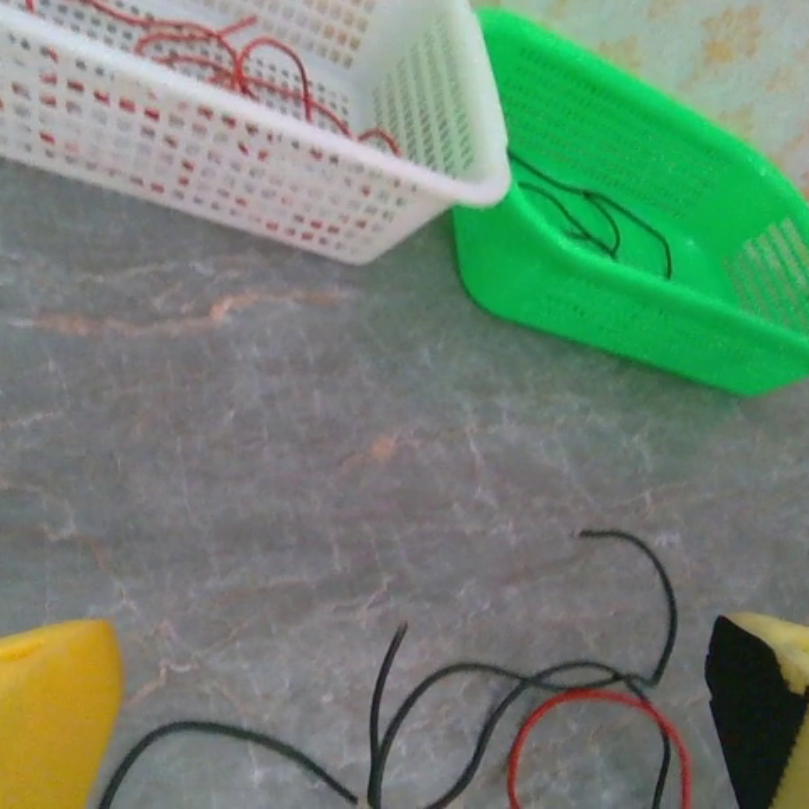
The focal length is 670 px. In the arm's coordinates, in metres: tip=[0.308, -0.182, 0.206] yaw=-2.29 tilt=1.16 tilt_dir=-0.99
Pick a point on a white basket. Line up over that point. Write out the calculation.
White basket: at (48, 91)
Spot straight below the gripper: (136, 791)
Error right in the picture ≈ -0.108 m
Error up in the picture ≈ 0.247 m
Picture right, in the arm's axes = (cos(yaw), sin(yaw)) = (cos(-2.29), sin(-2.29)) = (-0.659, -0.752)
Picture up, in the arm's axes = (-sin(yaw), cos(yaw)) = (0.752, -0.659)
Move = error right × picture right + error up × picture up = -0.108 × (-0.659, -0.752) + 0.247 × (0.752, -0.659) = (0.257, -0.082) m
Goal = tip + move = (0.308, -0.182) + (0.257, -0.082) = (0.565, -0.264) m
Length of the move = √(0.257² + (-0.082)²) = 0.270 m
Lined up before moving (within 0.02 m)? 0.270 ≥ 0.02, so no
